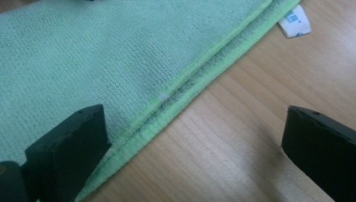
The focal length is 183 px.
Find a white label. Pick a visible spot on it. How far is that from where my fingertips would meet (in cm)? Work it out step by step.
Where the fingertips would meet: pixel (192, 111), depth ≈ 11.2 cm
White label: pixel (295, 22), depth ≈ 13.7 cm
Ahead = object depth − fingertip depth = 13.7 − 11.2 = 2.5 cm
Right of the fingertips ≈ 8.0 cm
Down from the fingertips ≈ -6.6 cm
Total distance = √(ahead² + right² + down²) = √(2.5² + 8.0² + (-6.6)²) = 10.7 cm
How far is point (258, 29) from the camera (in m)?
0.131
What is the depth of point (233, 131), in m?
0.103
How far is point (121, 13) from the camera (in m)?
0.132
